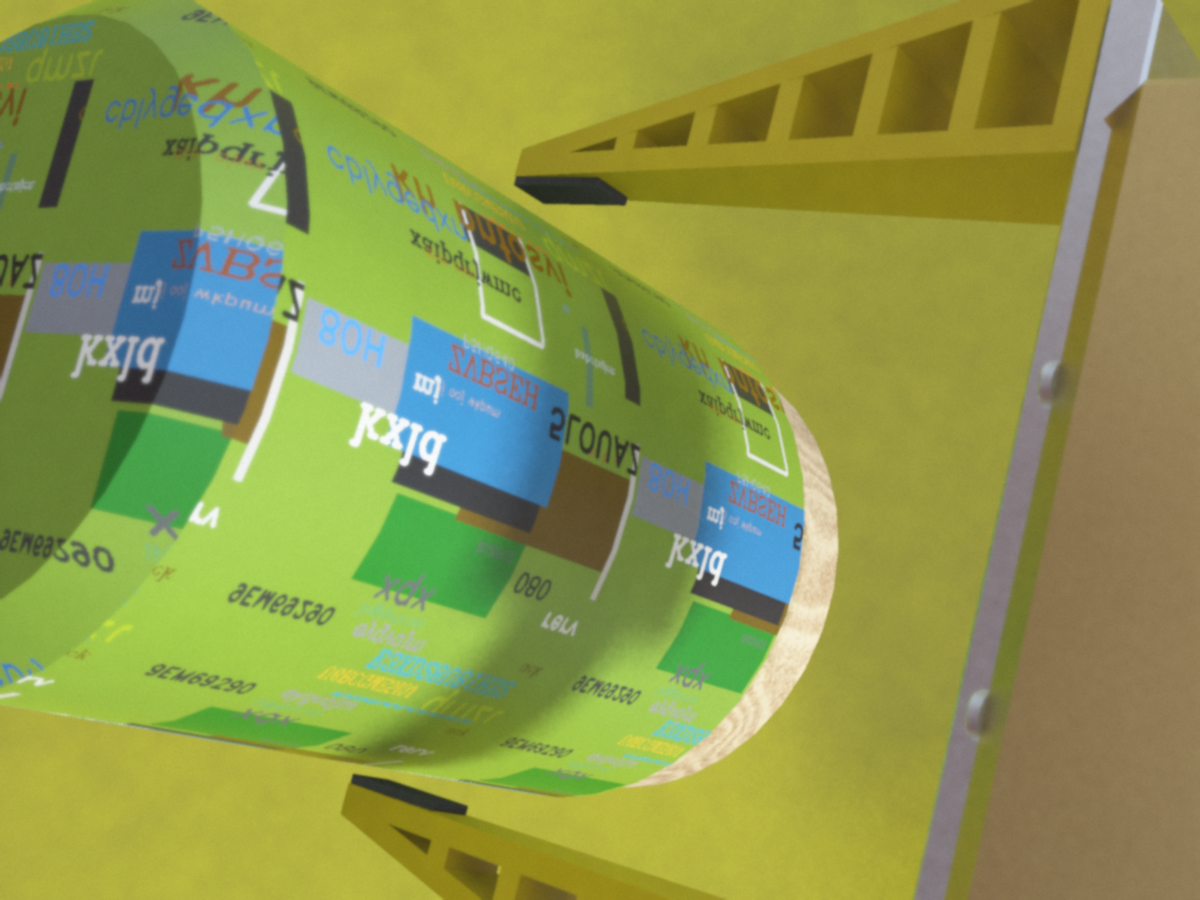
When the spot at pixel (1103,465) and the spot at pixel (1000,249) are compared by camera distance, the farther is the spot at pixel (1000,249).
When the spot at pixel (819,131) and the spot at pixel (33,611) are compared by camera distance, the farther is the spot at pixel (819,131).
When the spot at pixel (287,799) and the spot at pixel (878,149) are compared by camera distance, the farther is the spot at pixel (287,799).
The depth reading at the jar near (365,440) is 176 millimeters.
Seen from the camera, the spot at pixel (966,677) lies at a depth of 166 millimeters.
